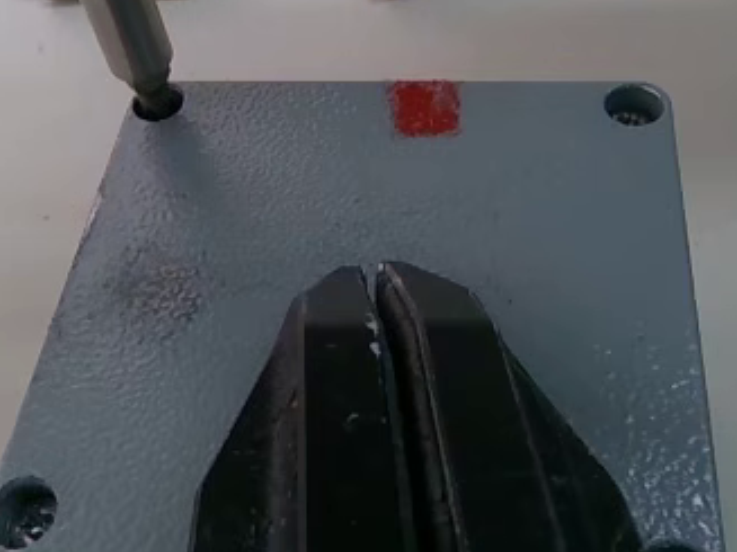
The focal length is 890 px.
Please tell me the depth of the surface at (143, 426) as seen from the camera. (in cm) Number only. Answer: 9.7
How far into the scene is the surface at (303, 305), counting from the camera (cm)? Number only. Answer: 9.0
Which one is more in the foreground, the surface at (465, 46) or the surface at (629, 185)? Answer: surface at (629, 185)
What's farther from the viewpoint: the surface at (469, 208) or the surface at (373, 336)? Answer: surface at (469, 208)
